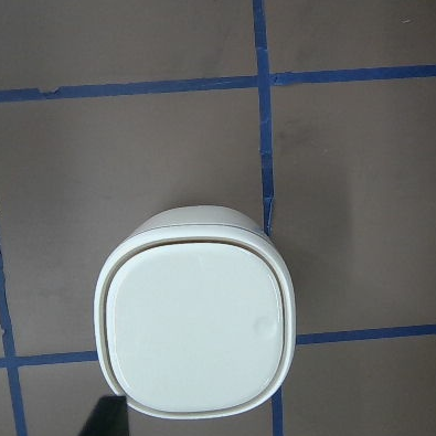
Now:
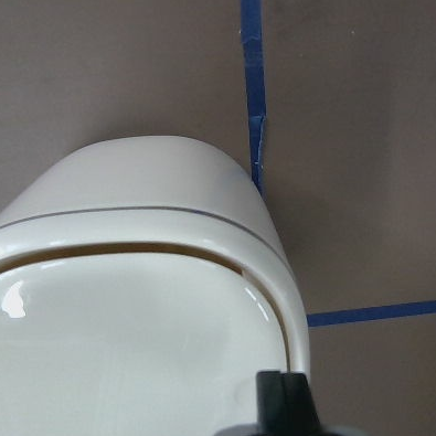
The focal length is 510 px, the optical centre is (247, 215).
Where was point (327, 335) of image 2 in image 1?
[313, 351]
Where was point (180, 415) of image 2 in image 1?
[224, 342]
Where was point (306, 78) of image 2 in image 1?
[298, 176]
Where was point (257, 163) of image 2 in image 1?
[268, 227]
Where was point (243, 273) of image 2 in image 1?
[262, 258]
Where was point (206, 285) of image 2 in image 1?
[242, 262]
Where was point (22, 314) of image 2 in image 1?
[152, 273]
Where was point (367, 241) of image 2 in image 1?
[339, 281]
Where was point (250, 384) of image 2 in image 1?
[262, 324]
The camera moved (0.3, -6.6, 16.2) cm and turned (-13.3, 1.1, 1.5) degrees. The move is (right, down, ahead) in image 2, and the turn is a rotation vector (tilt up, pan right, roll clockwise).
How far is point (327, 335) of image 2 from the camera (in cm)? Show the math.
Match in image 1: (313, 351)
Lens distortion: small
With the camera's turn undone = (313, 351) rotated by (13.3, -1.1, -1.5) degrees = (303, 228)
Disparity in y = 228 − 335 = -107 px
Pixels from centre = 228 − 215 = 13 px
Depth = (focal length × move down − pixels from centre × move ahead) ÷ disparity = (510 × (-6.6) − 13 × 16.2) ÷ (-107) = (-3366 − 210.6) ÷ (-107) = -3576.6 ÷ (-107) = 33.4 cm
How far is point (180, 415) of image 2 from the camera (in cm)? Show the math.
Match in image 1: (224, 342)
Lens distortion: small
With the camera's turn undone = (224, 342) rotated by (13.3, -1.1, -1.5) degrees = (217, 222)
Disparity in y = 222 − 415 = -193 px
Pixels from centre = 222 − 215 = 7 px
Depth = (focal length × move down − pixels from centre × move ahead) ÷ disparity = (510 × (-6.6) − 7 × 16.2) ÷ (-193) = (-3366 − 113.4) ÷ (-193) = -3479.4 ÷ (-193) = 18.0 cm
